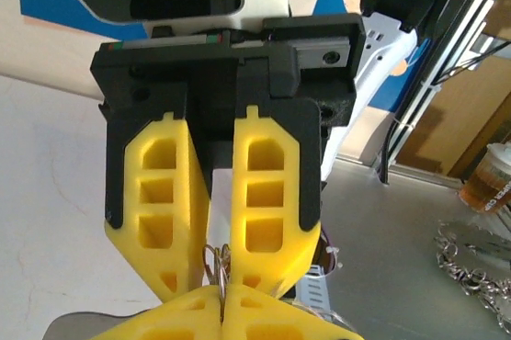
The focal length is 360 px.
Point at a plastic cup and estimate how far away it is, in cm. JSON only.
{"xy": [485, 193], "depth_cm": 71.9}
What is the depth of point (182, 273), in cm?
10.3
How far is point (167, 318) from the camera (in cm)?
7.3
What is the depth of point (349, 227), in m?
0.607
